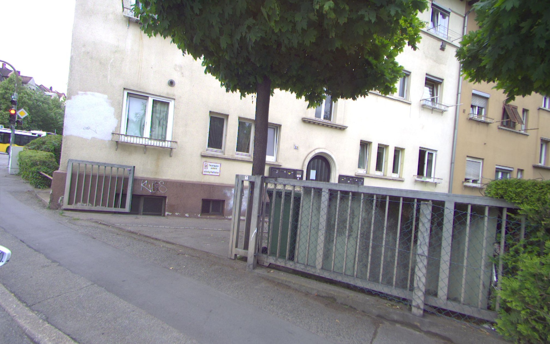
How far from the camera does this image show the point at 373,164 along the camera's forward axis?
34.6ft

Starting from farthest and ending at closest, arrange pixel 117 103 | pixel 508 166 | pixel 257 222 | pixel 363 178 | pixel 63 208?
1. pixel 508 166
2. pixel 363 178
3. pixel 257 222
4. pixel 117 103
5. pixel 63 208

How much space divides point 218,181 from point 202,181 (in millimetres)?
462

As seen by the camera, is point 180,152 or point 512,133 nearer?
point 180,152

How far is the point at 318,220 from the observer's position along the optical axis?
3630 mm

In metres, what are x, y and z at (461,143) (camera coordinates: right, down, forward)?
(8.26, -1.54, 12.61)

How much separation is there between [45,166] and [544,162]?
22.4m

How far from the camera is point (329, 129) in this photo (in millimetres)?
9634

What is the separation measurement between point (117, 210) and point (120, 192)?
425mm

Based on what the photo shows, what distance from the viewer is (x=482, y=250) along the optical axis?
2.79m

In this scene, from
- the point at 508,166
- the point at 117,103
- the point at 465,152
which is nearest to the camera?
the point at 117,103

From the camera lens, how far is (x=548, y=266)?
2.37 meters

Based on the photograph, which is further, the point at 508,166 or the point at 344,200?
the point at 508,166

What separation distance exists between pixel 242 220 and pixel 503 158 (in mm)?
13384

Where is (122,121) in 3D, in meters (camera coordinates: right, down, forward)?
(-3.84, -1.39, 7.06)

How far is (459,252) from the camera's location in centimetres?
287

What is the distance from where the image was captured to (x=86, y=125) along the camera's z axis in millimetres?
6708

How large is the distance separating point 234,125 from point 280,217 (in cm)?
482

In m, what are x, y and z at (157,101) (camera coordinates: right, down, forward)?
(-3.14, -1.99, 7.46)

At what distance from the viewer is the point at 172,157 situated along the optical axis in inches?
298

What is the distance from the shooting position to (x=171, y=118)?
297 inches

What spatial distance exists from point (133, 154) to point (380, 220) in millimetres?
6301

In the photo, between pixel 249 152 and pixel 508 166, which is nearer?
pixel 249 152
